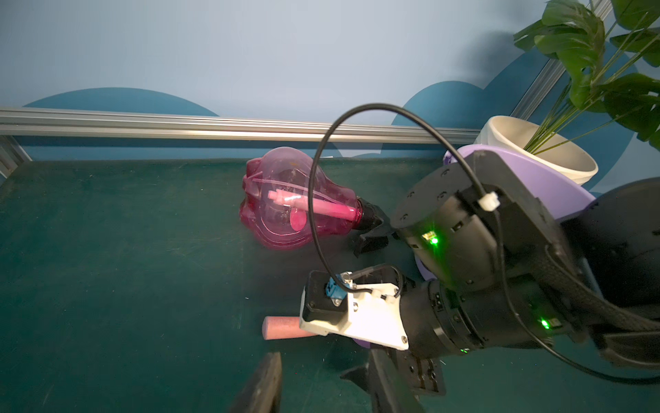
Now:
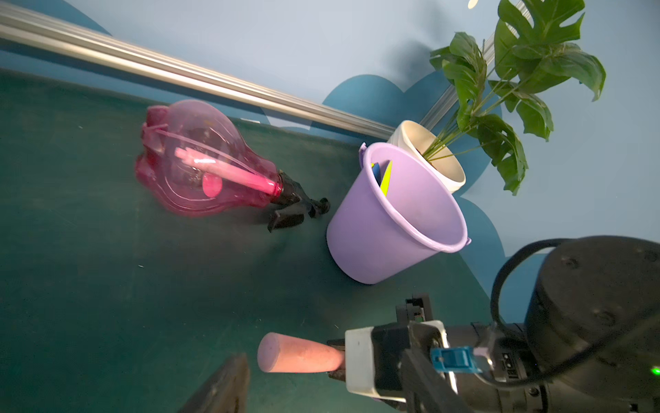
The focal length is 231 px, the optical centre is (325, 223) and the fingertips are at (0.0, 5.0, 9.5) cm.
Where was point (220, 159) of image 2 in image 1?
[304, 194]
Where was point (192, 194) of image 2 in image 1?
[283, 230]
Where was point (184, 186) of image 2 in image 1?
[277, 223]
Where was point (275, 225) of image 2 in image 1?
[361, 250]
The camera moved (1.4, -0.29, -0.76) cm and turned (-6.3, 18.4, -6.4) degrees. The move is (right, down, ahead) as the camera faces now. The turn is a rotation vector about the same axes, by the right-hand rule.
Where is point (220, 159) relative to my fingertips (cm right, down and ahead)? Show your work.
Match in image 1: (304, 194)
Lens distortion: small
With the camera's turn undone = (304, 194) rotated by (6.3, -18.4, 6.4) degrees = (228, 157)
Disparity in x = 228 - 220 = 8 px, too small to triangulate
Depth by eye: about 29.0 cm
Right of the camera: about -13.2 cm
Down from the camera: about -7.6 cm
From the fingertips = (right, down, depth) - fingertips = (-13.2, -7.6, 29.0) - (0.0, 5.0, 9.5) = (-13.2, -12.6, 19.5) cm
If I closed now, would that point be between the fingertips? no
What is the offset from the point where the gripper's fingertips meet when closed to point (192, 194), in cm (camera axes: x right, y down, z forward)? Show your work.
Match in image 1: (283, 230)
Lens distortion: small
With the camera's turn undone = (283, 230) rotated by (6.3, -18.4, 6.4) degrees = (199, 194)
Disparity in x = 199 - 192 = 7 px, too small to triangulate
Depth by eye: about 28.9 cm
Right of the camera: about -16.7 cm
Down from the camera: about -3.4 cm
From the fingertips = (right, down, depth) - fingertips = (-16.7, -3.4, 28.9) - (0.0, 5.0, 9.5) = (-16.7, -8.4, 19.4) cm
If I closed now, would that point be between the fingertips? no
